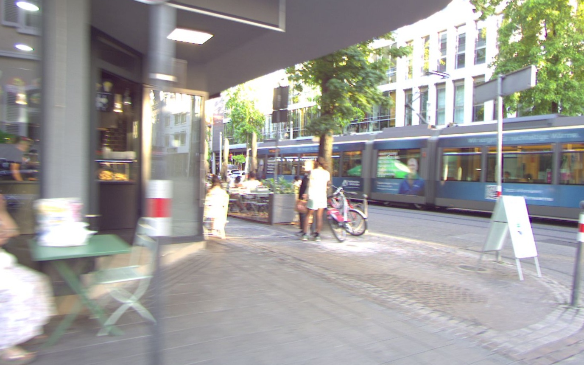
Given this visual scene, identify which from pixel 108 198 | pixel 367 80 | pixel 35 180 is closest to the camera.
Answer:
pixel 35 180

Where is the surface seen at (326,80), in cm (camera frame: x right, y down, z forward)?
(78, -225, 970)

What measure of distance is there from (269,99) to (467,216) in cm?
834

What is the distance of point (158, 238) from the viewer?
6.22 metres

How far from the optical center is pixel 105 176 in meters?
9.36

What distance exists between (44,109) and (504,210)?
6145 millimetres

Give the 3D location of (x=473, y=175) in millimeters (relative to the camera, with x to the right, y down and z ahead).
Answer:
(7668, -267, 18590)

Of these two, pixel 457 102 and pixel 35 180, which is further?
pixel 457 102

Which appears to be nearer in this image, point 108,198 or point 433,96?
point 108,198

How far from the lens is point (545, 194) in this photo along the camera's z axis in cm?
1411

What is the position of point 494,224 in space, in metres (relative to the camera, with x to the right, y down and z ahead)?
(3.16, 0.63, 6.91)

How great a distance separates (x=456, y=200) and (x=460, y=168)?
2981 millimetres

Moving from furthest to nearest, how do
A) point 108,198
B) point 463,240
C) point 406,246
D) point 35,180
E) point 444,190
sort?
point 444,190 → point 463,240 → point 406,246 → point 108,198 → point 35,180

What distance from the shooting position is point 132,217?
7.02 feet

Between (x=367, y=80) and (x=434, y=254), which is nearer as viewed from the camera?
(x=434, y=254)

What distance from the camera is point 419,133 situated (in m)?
18.0

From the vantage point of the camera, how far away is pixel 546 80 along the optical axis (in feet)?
63.1

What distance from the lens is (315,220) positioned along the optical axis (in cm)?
880

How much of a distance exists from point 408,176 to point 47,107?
16.4 m

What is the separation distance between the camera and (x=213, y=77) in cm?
1008

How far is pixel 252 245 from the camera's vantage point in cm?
747

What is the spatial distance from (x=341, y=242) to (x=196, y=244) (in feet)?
10.1

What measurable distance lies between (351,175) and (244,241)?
540 inches
